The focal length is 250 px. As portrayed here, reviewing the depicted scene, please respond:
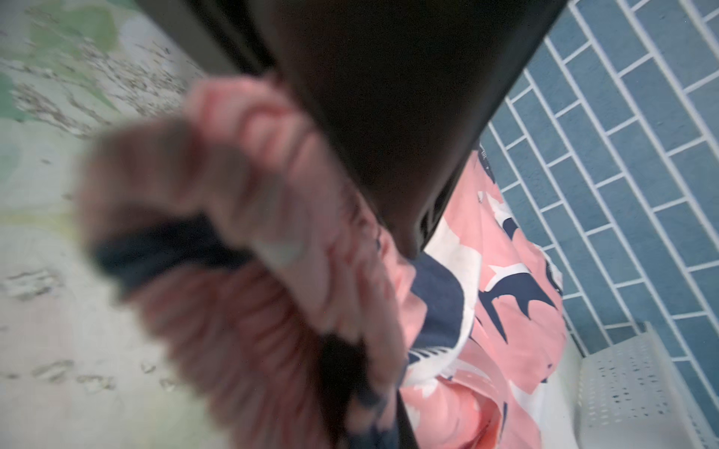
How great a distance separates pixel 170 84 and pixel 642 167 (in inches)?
22.88

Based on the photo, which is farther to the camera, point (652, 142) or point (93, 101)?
point (652, 142)

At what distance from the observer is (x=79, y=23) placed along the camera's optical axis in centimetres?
12.3

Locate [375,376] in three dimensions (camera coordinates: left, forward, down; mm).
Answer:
(-4, 64, 35)

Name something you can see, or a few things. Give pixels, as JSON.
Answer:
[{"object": "shorts", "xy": [241, 218]}]

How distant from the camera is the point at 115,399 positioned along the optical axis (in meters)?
0.085

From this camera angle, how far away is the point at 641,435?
0.296 metres

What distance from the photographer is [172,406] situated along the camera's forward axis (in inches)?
3.66

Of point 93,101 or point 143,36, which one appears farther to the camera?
point 143,36

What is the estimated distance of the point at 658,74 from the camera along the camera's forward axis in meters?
0.351

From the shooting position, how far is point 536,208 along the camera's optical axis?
0.473 meters

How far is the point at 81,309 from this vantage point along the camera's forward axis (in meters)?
0.088

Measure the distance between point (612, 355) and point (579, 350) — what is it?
50 millimetres

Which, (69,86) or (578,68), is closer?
(69,86)

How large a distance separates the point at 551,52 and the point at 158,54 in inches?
21.28

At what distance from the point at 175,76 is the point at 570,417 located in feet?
1.762

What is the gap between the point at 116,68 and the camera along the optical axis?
12.6cm

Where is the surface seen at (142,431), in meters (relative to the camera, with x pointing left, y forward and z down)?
(0.075, 0.086, 0.065)
